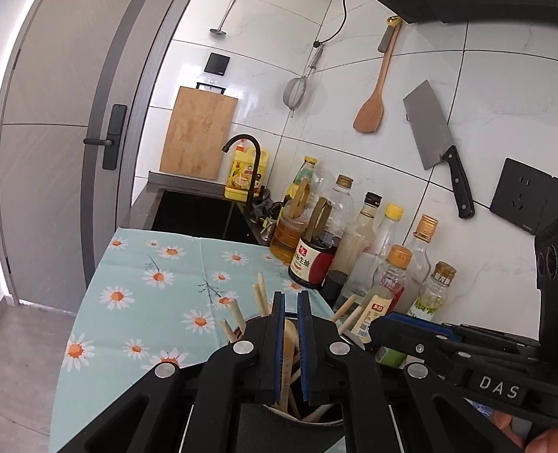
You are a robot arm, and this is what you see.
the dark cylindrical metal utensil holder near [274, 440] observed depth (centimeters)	11.0
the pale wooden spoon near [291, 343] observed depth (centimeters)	18.0
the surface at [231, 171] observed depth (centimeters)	102.9
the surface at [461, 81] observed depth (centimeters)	32.0
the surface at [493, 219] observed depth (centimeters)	27.4
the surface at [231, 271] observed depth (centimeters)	53.2
